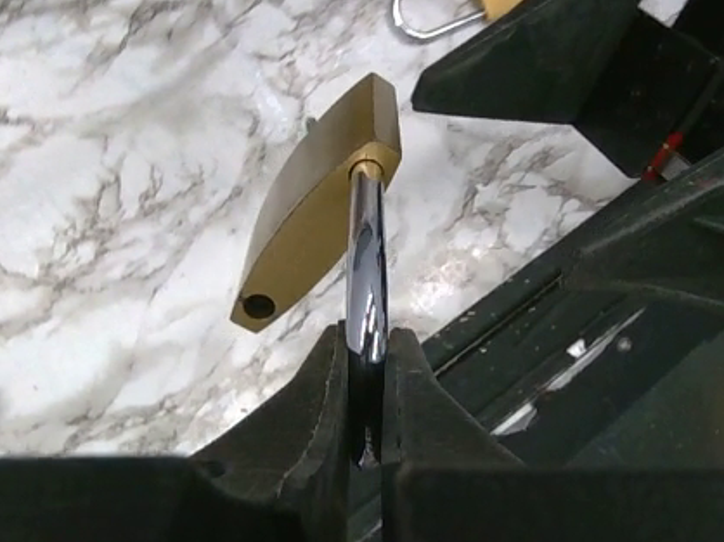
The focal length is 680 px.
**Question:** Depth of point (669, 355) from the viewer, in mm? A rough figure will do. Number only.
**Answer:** 570

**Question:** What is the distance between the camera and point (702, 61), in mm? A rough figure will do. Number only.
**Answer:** 217

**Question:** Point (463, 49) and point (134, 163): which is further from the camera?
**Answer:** point (134, 163)

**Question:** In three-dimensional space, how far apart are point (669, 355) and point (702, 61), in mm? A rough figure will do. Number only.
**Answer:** 410

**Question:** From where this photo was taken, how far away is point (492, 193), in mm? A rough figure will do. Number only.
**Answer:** 533

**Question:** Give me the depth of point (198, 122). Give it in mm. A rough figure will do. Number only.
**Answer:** 483

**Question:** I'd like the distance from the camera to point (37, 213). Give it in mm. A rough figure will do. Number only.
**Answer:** 462

